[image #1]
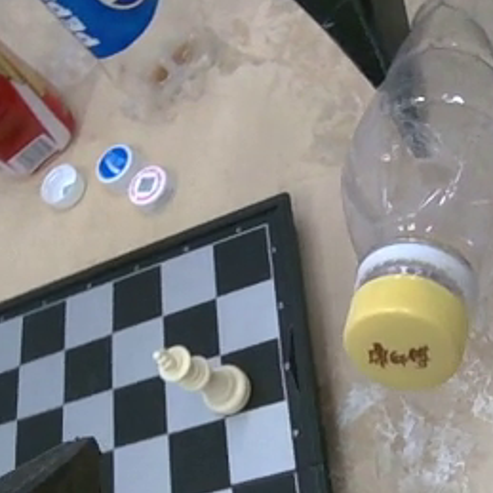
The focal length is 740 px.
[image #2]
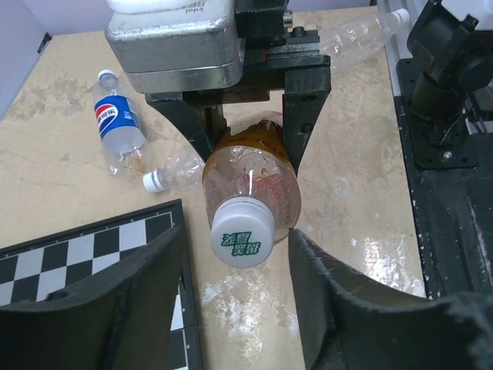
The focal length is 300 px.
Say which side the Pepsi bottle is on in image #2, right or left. left
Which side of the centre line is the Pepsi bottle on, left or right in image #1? left
